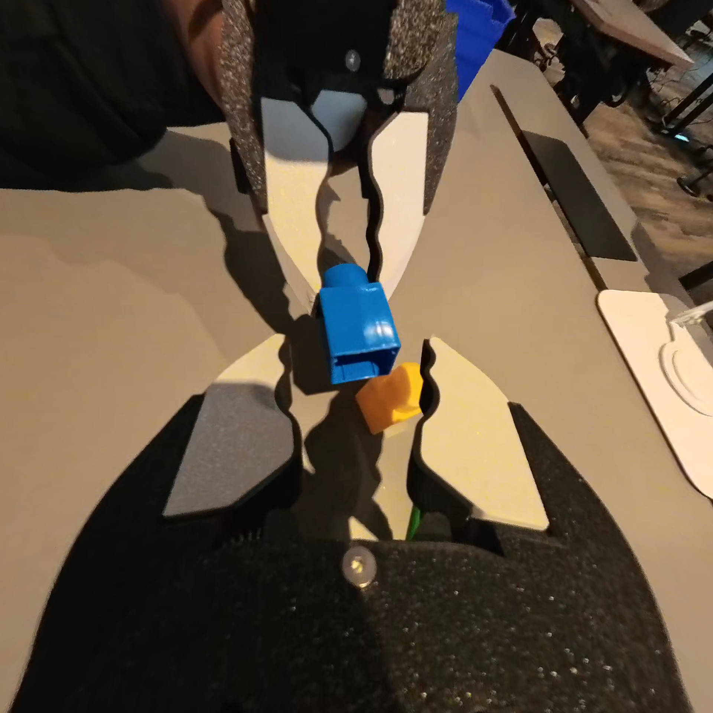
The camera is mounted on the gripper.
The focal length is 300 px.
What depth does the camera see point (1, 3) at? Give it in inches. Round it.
Approximately 6 inches.

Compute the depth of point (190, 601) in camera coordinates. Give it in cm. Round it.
Approximately 4 centimeters.

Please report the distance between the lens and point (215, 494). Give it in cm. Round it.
Approximately 6 centimeters.

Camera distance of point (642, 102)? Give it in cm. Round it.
Approximately 360 centimeters.

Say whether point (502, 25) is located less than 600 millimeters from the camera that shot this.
Yes.

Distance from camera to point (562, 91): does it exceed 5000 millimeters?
No.

